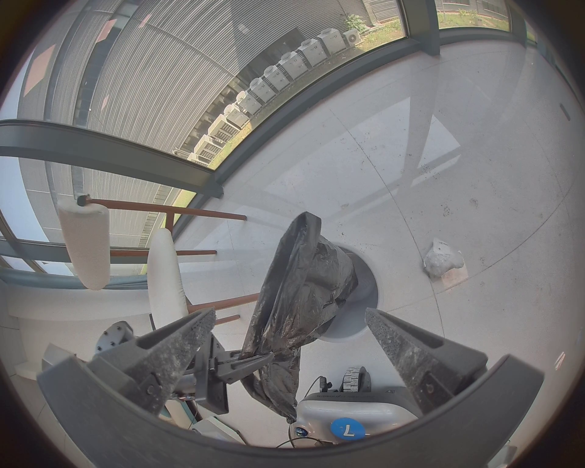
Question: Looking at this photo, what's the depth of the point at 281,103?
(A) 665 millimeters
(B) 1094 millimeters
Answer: (A)

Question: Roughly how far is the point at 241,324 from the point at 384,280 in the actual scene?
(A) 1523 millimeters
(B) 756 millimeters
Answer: (B)

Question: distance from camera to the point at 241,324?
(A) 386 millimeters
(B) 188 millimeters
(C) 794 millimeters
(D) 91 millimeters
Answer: (C)

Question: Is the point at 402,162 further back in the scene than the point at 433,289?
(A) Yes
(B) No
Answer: (A)

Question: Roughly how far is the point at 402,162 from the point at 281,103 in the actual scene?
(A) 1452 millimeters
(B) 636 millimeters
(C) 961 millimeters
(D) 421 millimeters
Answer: (B)

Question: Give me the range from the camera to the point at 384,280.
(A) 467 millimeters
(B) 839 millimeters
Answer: (A)

